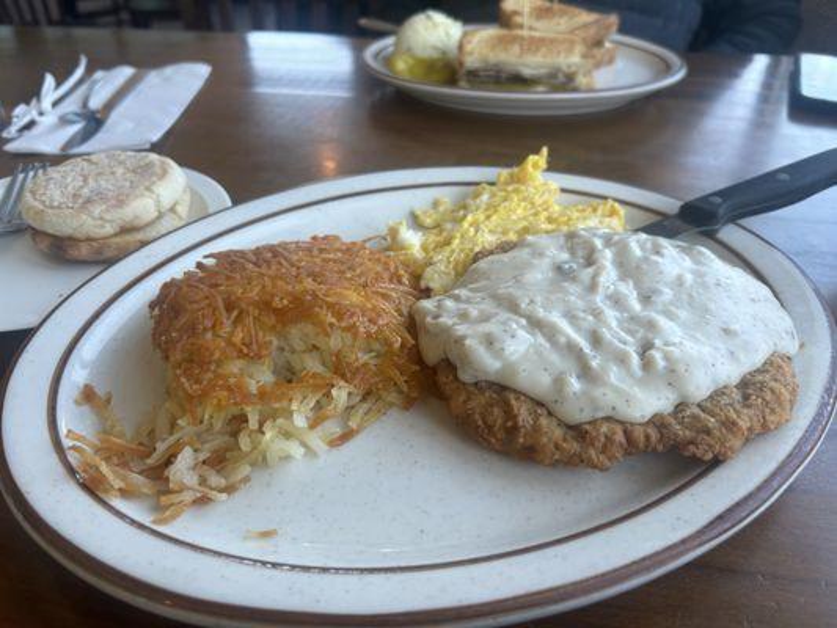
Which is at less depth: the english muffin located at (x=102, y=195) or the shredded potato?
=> the shredded potato
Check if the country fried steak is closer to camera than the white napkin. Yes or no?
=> yes
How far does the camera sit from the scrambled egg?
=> ~54.8 cm
